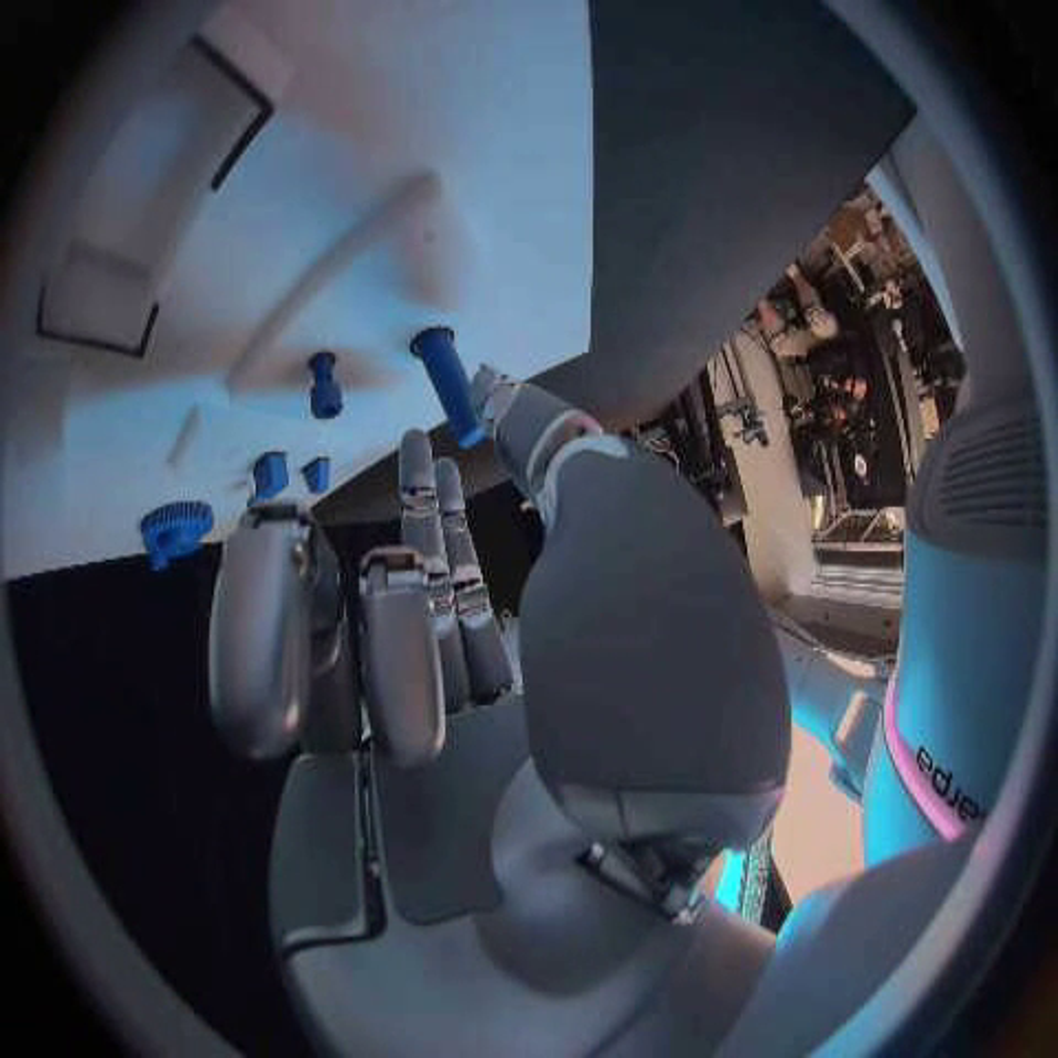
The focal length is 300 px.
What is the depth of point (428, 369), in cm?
11.8
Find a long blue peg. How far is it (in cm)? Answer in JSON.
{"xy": [450, 382], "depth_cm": 11.6}
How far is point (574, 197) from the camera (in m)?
0.08
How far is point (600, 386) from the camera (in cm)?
29.2
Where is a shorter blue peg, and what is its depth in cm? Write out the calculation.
Location: (327, 382)
Opposite edges: (326, 351), (326, 419)
Size in pixels = 419 - 351 = 68 px
Actual size ≈ 2.3 cm
Depth = focal length * actual size / size in pixels = 300 * 2.3 / 68 = 10.1 cm
